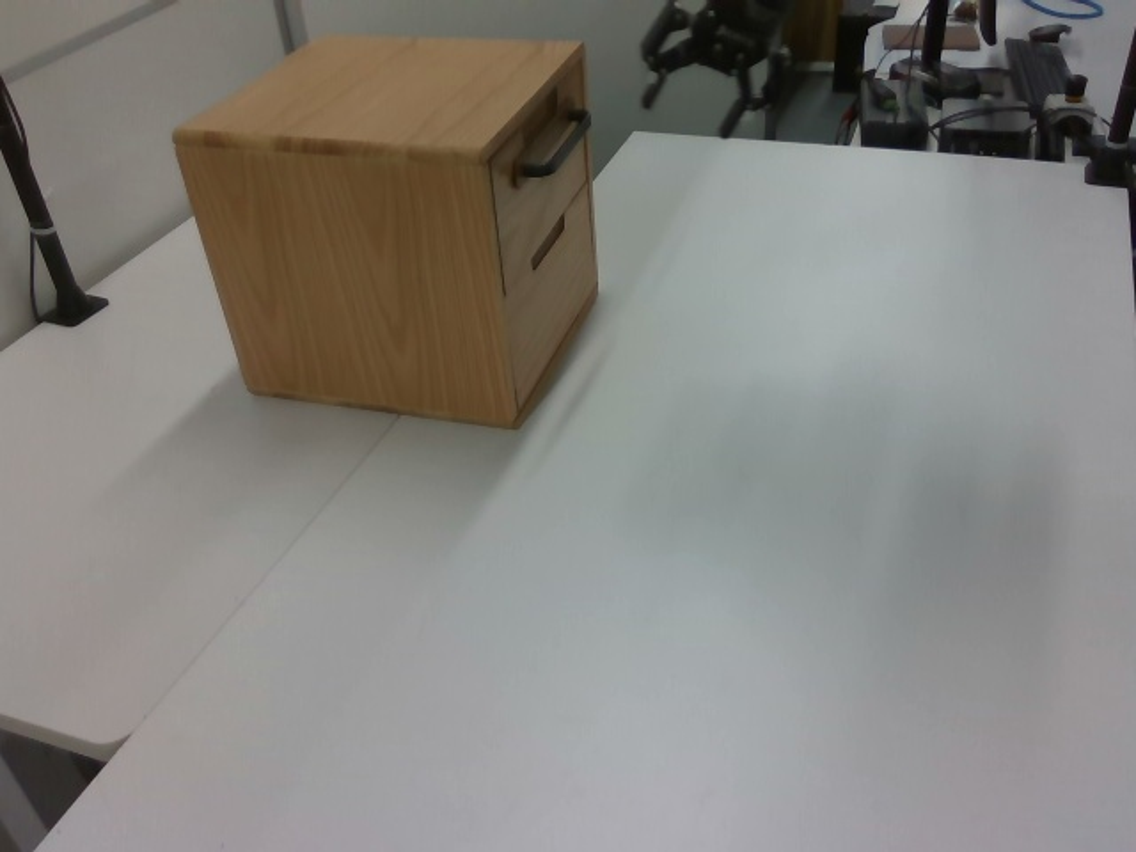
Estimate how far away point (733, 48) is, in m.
1.07
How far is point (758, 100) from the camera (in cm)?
111.8
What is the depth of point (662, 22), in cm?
106.7
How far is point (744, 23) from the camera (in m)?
1.03
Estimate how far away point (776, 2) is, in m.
1.02
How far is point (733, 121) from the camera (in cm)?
112.9
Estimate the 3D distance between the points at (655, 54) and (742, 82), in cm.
9.5
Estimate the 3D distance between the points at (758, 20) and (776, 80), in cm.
8.4
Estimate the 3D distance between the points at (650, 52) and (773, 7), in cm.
12.4
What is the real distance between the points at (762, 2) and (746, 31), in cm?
3.0
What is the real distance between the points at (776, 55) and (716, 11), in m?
0.09
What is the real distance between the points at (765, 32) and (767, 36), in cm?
0.7
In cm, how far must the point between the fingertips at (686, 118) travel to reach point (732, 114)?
4.8
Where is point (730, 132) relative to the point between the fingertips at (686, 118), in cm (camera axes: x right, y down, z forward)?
4.7, 1.4, 0.2
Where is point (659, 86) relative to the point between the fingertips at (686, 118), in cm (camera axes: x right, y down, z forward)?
-3.1, -2.1, -3.9
